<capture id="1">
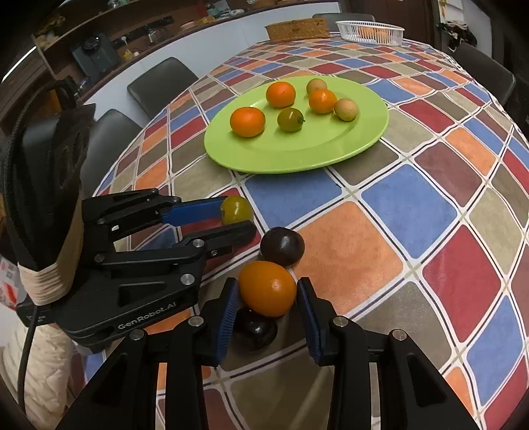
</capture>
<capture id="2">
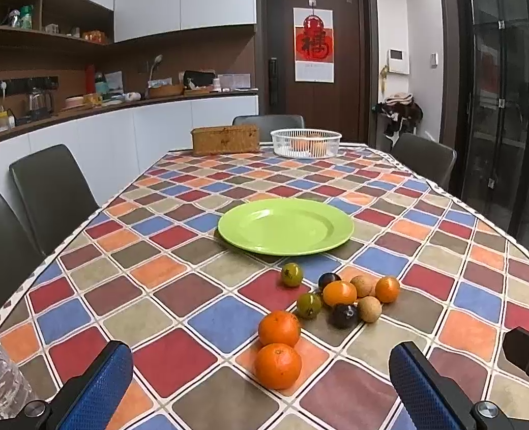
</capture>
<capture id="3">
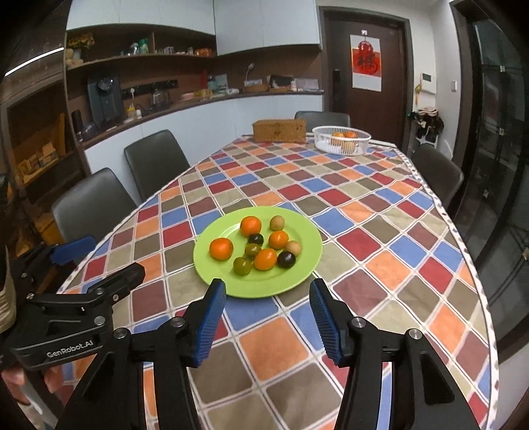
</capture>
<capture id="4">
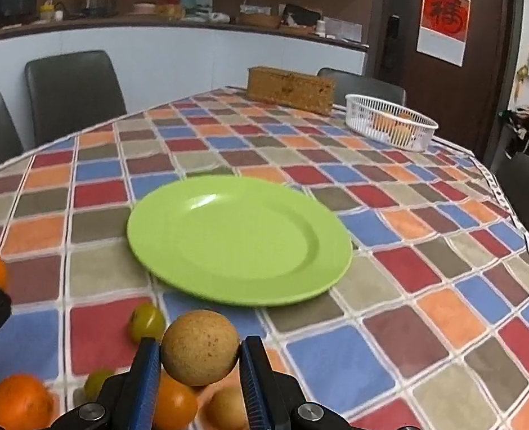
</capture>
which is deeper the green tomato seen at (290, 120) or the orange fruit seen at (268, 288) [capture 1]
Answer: The green tomato is farther.
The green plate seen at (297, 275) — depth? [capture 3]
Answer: Close to 29.1 centimeters.
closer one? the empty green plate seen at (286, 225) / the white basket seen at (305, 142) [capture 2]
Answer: The empty green plate, it seems.
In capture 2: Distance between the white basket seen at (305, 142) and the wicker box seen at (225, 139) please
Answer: Straight line: 31.9 centimeters.
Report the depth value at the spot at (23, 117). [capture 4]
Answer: Maybe 90.1 centimeters.
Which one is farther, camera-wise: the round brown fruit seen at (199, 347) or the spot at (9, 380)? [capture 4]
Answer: The farther one is the spot at (9, 380).
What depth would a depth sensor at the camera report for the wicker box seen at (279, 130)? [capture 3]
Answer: Somewhere near 89.2 centimeters.
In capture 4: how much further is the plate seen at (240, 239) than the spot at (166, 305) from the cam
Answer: 8.7 centimeters more distance.
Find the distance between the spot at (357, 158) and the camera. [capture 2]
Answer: Around 109.9 centimeters.
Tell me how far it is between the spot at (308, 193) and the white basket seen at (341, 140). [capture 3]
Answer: 37.5 centimeters or so.
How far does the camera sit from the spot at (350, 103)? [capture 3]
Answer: Around 184.9 centimeters.
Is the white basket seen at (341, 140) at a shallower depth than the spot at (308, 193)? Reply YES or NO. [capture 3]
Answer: NO
